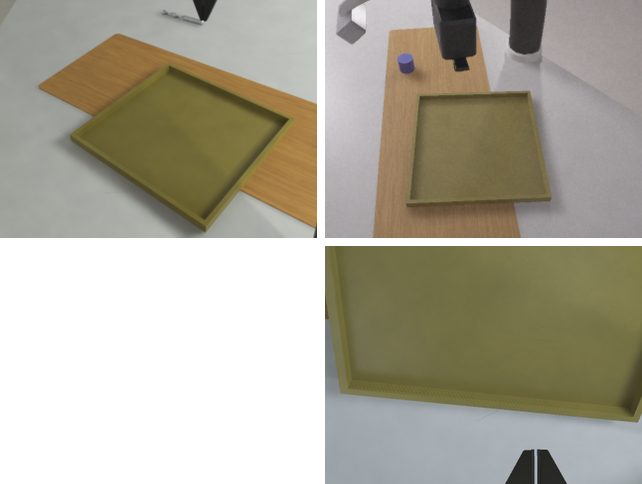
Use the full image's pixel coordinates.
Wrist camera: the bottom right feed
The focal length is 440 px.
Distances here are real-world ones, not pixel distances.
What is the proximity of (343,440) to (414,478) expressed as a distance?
0.084 metres

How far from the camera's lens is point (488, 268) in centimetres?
30.6

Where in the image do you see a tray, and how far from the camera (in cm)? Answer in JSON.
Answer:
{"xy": [513, 281], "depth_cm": 31.1}

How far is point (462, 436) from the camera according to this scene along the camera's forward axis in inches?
16.86

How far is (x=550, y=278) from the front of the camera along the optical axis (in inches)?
12.07

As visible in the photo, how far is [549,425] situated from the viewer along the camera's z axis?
411 mm

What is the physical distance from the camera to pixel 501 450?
43.8 cm

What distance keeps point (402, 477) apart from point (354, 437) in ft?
0.234

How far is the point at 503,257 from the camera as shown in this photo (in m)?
0.299

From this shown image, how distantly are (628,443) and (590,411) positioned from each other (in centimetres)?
7.7

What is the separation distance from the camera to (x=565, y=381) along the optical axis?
0.368 metres

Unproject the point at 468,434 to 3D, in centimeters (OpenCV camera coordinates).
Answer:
(-1.3, 6.7, 42.6)

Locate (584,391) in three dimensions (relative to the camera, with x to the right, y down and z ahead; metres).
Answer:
(0.088, 0.023, 0.374)

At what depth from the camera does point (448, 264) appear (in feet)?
1.007
